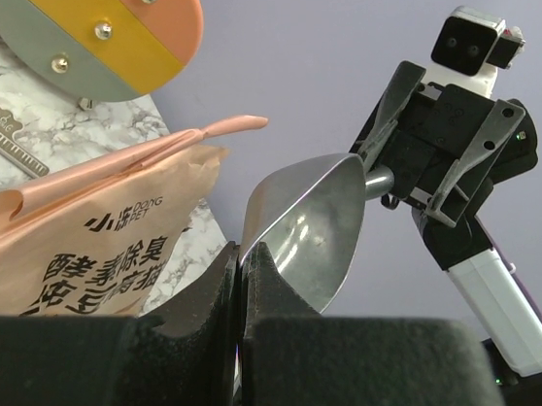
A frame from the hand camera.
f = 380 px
How far away does the surface at (20, 404) sit from the point where this was shot (centimeters)? -> 2.8
Tell me the distance from the viewpoint to the surface at (80, 106). (Unit: centimeters) -> 57.3
Looking at this photo, what's the depth of the surface at (239, 24) (centimeters)? -> 75.0
Need depth of the surface at (77, 50) from the camera. (Unit: centimeters) -> 48.0
More than 30 cm between the camera and the surface at (24, 262)? Return a boolean. -> False
Say how far the surface at (12, 202) is from the surface at (239, 24). (Unit: centimeters) -> 71.2
What's the depth of the surface at (12, 202) in this frame (centimeters)? -> 13.3
How far away from the viewer does the surface at (214, 169) sit (centimeters)? -> 27.6
